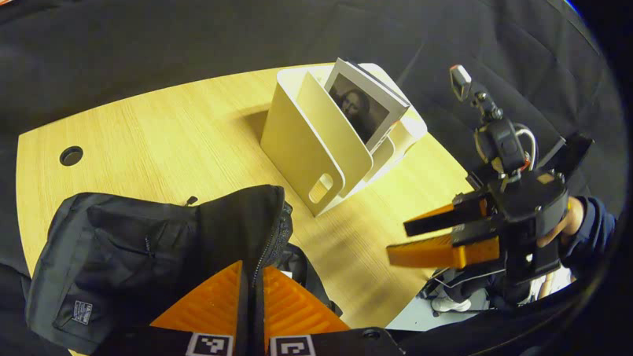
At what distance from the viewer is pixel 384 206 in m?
0.59

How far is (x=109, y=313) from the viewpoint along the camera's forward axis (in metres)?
0.20

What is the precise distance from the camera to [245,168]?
1.647 feet

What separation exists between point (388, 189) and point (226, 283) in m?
0.57

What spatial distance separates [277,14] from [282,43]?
12.7cm

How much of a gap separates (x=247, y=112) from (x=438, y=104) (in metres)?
1.00

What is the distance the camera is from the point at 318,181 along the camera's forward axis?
48.6 centimetres

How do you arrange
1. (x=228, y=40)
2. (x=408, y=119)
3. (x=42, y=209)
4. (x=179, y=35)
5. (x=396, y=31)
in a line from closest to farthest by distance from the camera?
1. (x=42, y=209)
2. (x=179, y=35)
3. (x=228, y=40)
4. (x=408, y=119)
5. (x=396, y=31)

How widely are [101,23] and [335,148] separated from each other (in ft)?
1.78

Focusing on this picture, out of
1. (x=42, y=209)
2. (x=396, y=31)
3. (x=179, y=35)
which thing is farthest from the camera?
(x=396, y=31)

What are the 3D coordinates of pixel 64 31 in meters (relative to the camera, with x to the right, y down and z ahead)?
(-0.416, -0.304, 0.191)

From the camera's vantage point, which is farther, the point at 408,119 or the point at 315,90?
the point at 408,119

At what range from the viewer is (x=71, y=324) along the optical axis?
152mm

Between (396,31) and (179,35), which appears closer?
(179,35)

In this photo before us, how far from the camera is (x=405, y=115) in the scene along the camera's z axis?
2.063ft

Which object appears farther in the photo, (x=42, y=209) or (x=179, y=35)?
(x=179, y=35)

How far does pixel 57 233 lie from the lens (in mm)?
212

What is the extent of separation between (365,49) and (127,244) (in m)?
1.07

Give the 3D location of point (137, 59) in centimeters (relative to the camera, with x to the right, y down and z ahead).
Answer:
(-37.0, -30.0, 38.3)

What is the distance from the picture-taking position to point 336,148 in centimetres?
49.8

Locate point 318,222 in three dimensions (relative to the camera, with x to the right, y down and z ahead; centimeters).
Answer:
(0.7, 10.1, 49.7)

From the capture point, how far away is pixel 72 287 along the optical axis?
0.611ft

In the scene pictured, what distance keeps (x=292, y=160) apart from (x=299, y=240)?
0.17 meters
